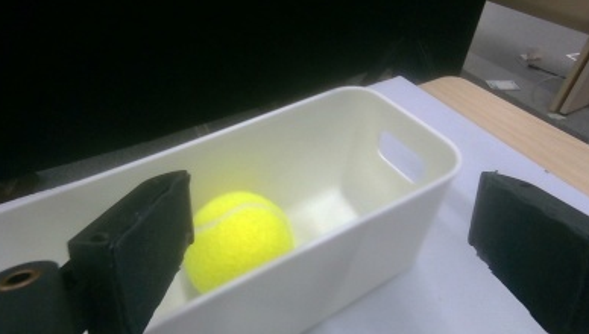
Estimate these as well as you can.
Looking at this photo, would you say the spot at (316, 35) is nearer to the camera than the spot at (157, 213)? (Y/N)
N

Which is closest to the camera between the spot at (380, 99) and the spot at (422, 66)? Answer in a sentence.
That's the spot at (380, 99).

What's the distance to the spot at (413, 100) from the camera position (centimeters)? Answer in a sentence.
The depth is 37.8 cm.

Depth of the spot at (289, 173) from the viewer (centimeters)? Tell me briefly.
Estimated at 23.6 cm.

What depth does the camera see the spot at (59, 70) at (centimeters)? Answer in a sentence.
I'd say 92.7 cm.

